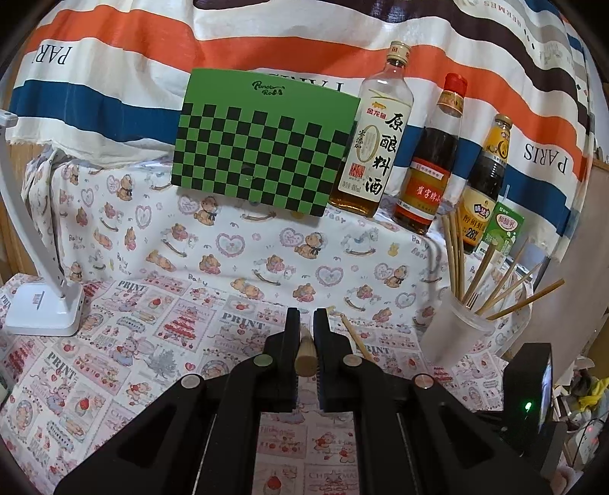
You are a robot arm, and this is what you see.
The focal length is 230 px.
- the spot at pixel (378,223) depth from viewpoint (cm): 28
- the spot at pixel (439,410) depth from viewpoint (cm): 5
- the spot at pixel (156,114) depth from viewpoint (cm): 22
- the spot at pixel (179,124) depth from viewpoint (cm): 19
